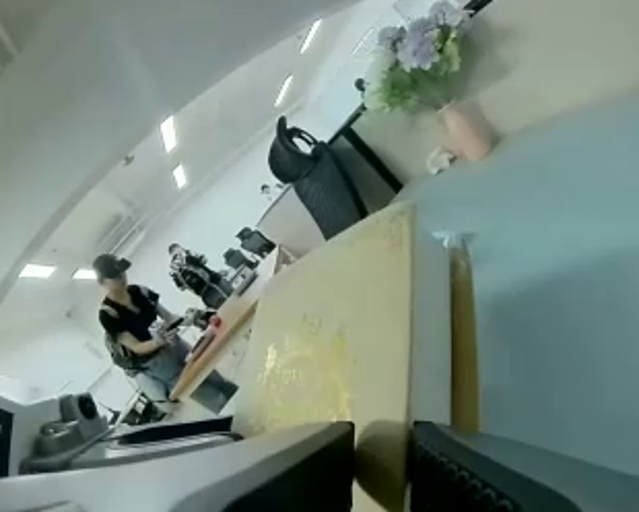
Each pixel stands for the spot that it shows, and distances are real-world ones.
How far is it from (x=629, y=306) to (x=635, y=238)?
0.073m

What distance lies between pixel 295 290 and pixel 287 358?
0.039 meters

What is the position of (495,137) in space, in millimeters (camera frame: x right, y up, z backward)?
(363, 259, -564)

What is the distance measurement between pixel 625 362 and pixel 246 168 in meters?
6.019

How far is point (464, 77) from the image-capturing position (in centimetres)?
51.6

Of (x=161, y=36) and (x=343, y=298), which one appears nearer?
(x=343, y=298)

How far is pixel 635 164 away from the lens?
0.217 metres

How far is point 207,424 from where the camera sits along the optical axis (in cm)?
21.4

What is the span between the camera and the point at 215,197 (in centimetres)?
561.9

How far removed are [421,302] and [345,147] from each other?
0.899m

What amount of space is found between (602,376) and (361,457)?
16.6cm

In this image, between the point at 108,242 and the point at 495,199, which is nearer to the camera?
the point at 495,199

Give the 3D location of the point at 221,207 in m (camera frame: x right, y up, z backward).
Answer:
(-1.747, 0.856, -5.527)

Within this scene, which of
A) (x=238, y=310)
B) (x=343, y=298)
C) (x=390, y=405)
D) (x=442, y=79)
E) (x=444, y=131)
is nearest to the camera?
(x=390, y=405)

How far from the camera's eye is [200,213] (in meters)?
5.545

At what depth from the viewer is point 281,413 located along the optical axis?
0.472ft

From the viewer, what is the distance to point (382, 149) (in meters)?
0.852

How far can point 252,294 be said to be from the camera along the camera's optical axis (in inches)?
63.29

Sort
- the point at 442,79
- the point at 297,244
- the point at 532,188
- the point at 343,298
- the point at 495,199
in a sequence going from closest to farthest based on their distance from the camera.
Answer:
1. the point at 343,298
2. the point at 532,188
3. the point at 495,199
4. the point at 442,79
5. the point at 297,244

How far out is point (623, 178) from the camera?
22.2 centimetres

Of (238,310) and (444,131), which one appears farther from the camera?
(238,310)

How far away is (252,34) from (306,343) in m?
3.132

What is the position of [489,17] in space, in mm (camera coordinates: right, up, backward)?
(265, 411, -397)
